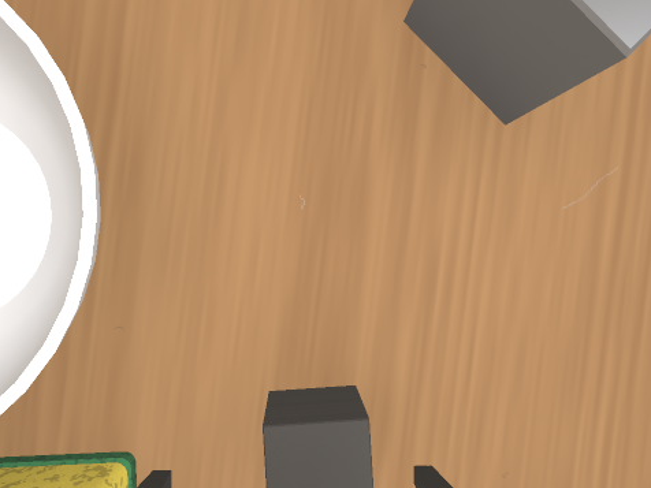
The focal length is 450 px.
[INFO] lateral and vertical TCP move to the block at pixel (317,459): right: 6 mm, then up: 6 mm
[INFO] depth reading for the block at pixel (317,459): 114 mm
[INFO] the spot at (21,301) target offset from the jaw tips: left: 80 mm, then up: 42 mm, then forward: 20 mm
